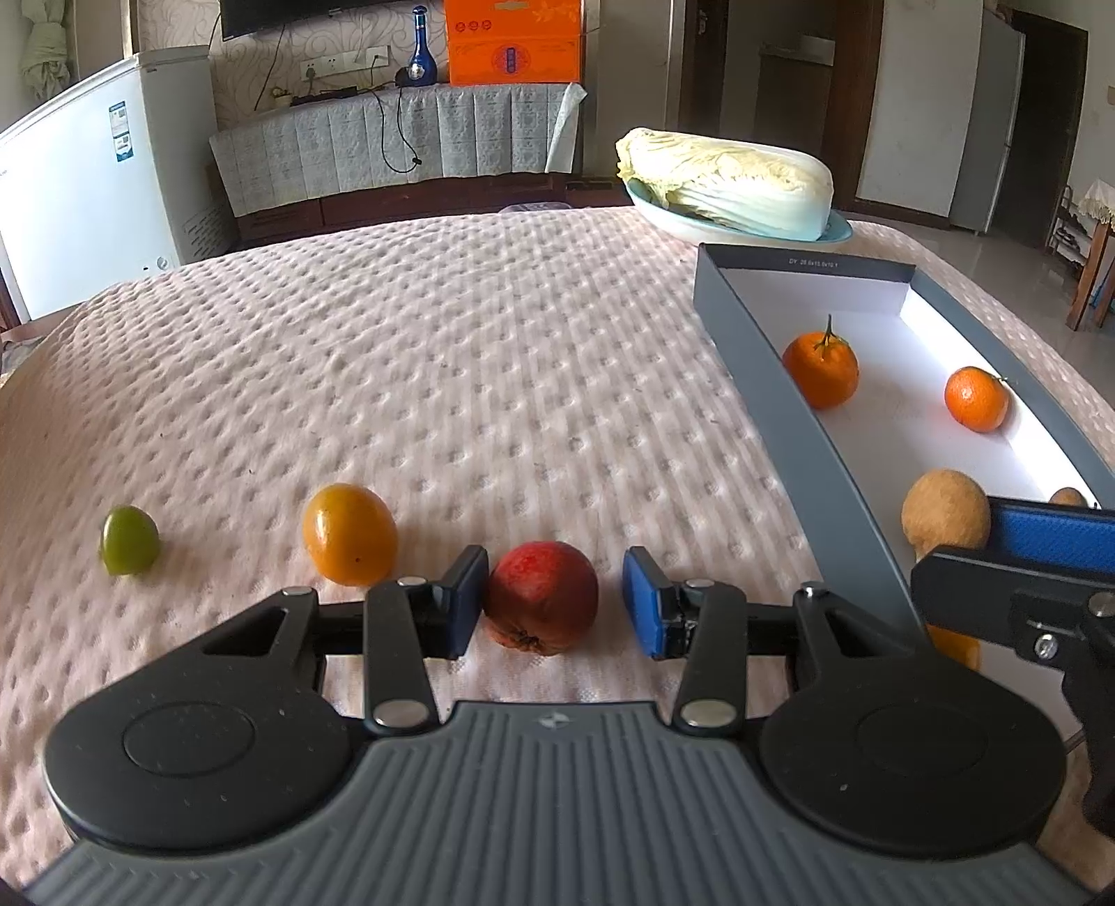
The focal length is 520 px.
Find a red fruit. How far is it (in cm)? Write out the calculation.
Location: (543, 589)
Edges: (488, 588), (597, 606)
Size in the image = √((597 - 488)² + (606 - 588)²) = 110 px
Actual size ≈ 3.1 cm
Depth = focal length · actual size / size in the image = 520 · 3.1 / 110 = 14.7 cm
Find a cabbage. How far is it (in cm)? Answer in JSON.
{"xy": [764, 190], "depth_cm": 36.2}
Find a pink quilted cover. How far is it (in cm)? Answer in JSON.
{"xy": [516, 378], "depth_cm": 25.7}
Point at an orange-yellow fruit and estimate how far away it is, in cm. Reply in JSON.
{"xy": [350, 533], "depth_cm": 15.6}
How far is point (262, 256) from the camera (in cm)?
39.8
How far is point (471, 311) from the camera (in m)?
0.311
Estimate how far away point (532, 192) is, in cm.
160.2
